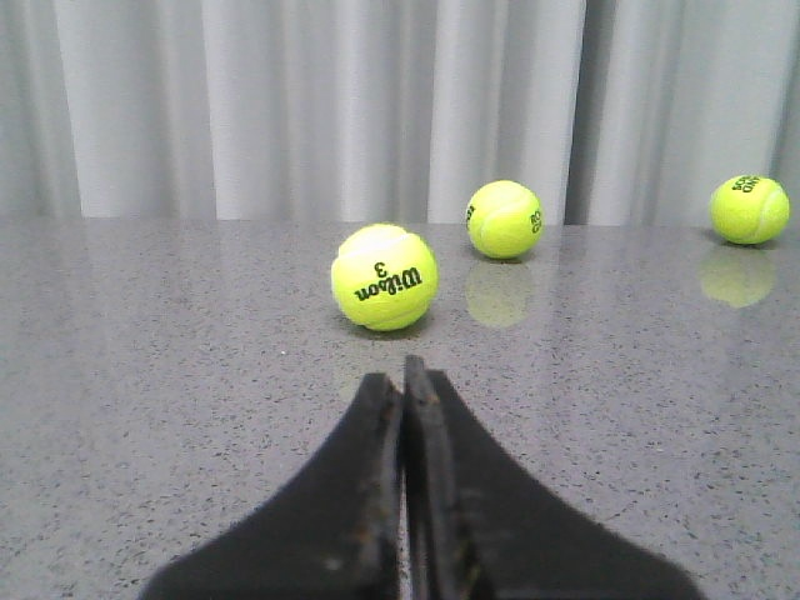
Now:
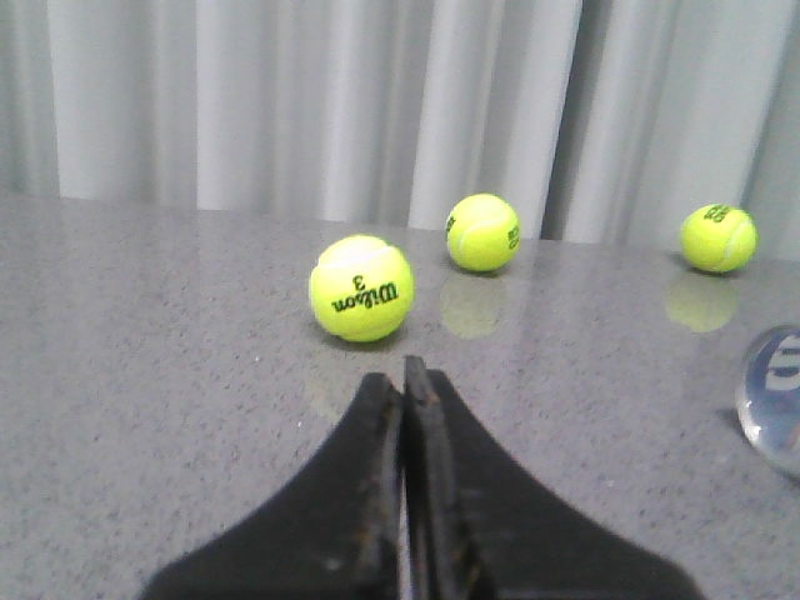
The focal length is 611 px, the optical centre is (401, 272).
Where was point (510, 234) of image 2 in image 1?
[532, 218]
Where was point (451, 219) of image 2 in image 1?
[471, 208]
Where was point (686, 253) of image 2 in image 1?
[717, 226]
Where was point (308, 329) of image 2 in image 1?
[333, 322]
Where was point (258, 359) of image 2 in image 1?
[284, 352]
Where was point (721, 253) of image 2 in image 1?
[754, 223]
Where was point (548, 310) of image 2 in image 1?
[578, 290]
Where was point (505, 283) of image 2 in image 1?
[531, 267]
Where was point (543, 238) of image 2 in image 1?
[566, 223]
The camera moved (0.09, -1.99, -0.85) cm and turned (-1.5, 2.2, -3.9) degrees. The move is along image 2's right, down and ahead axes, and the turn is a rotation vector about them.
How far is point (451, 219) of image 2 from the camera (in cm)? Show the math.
Match in image 1: (471, 208)
Lens distortion: small
With the camera's turn undone = (471, 208) rotated by (1.5, -2.2, 3.9) degrees = (452, 196)
Shift in y = 196 − 219 = -23 px
Pixels from centre = 196 − 272 = -76 px
Depth = (focal length × move down − pixels from centre × move ahead) / shift = (611 × (-1.99) − (-76) × (-0.85)) / (-23) = (-1215.89 − 64.6) / (-23) = -1280.49 / (-23) = 55.7 cm
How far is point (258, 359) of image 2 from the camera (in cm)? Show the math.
Match in image 1: (284, 352)
Lens distortion: small
With the camera's turn undone = (284, 352) rotated by (1.5, -2.2, 3.9) degrees = (255, 327)
Shift in y = 327 − 359 = -32 px
Pixels from centre = 327 − 272 = 55 px
Depth = (focal length × move down − pixels from centre × move ahead) / shift = (611 × (-1.99) − 55 × (-0.85)) / (-32) = (-1215.89 − (-46.75)) / (-32) = -1169.14 / (-32) = 36.5 cm
